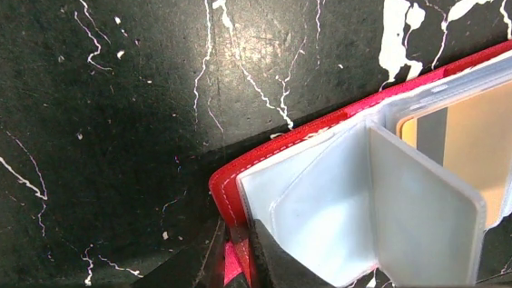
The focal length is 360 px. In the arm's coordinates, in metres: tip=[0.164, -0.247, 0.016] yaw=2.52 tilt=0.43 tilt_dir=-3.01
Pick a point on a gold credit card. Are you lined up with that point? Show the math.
Gold credit card: at (469, 134)
Where the gripper would land: (236, 224)
Gap right in the picture ≈ 0.097 m
Gap up in the picture ≈ 0.034 m
Picture right, in the arm's axes = (cos(yaw), sin(yaw)) = (cos(2.52), sin(2.52)) = (-0.813, 0.582)
Picture up, in the arm's axes = (-sin(yaw), cos(yaw)) = (-0.582, -0.813)
Move = gap right * picture right + gap up * picture up = 0.097 * (-0.813, 0.582) + 0.034 * (-0.582, -0.813) = (-0.099, 0.029) m
New position = tip + move = (0.164, -0.247) + (-0.099, 0.029) = (0.065, -0.218) m
Distance to move = sqrt((-0.099)^2 + 0.029^2) = 0.103 m
Lined up (within 0.02 m)? 0.103 >= 0.02, so no
